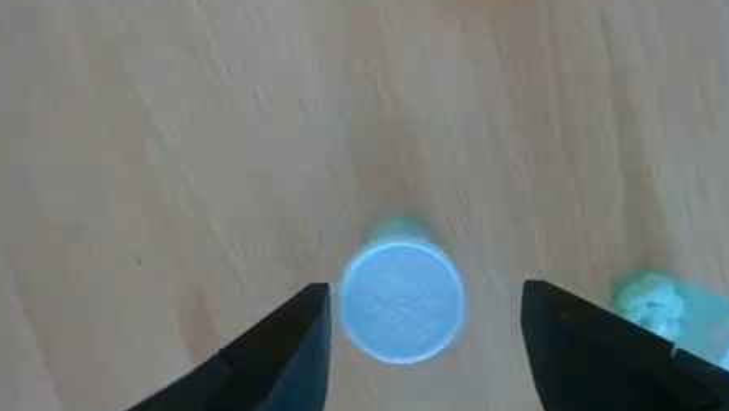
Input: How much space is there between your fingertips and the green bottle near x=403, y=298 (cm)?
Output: 0.5 cm
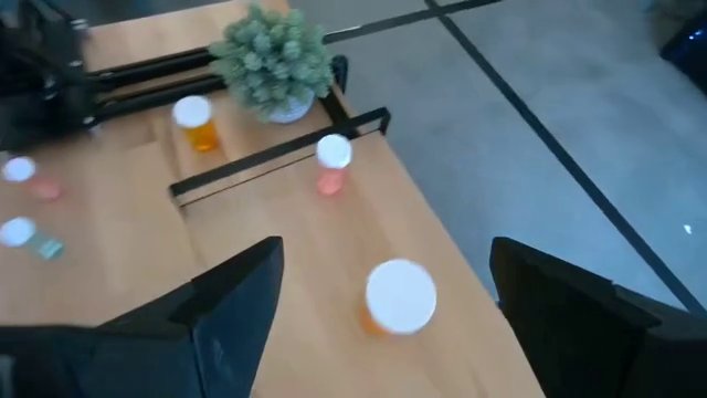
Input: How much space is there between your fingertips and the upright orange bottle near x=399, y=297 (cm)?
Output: 12.5 cm
